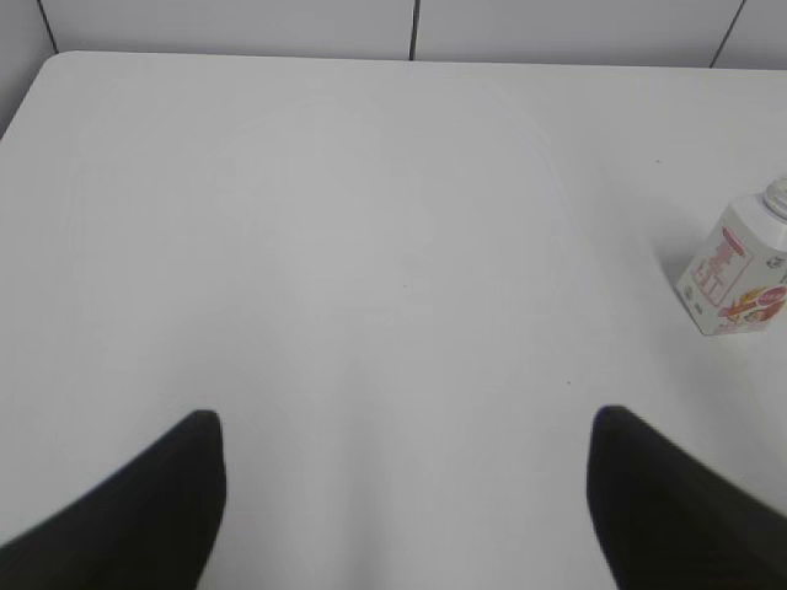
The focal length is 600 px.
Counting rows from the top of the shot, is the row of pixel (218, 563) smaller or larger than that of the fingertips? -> larger
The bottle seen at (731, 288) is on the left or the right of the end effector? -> right
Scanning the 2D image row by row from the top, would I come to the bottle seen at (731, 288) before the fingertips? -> yes
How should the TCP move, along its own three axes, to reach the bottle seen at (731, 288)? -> right by 237 mm; down by 90 mm; forward by 307 mm
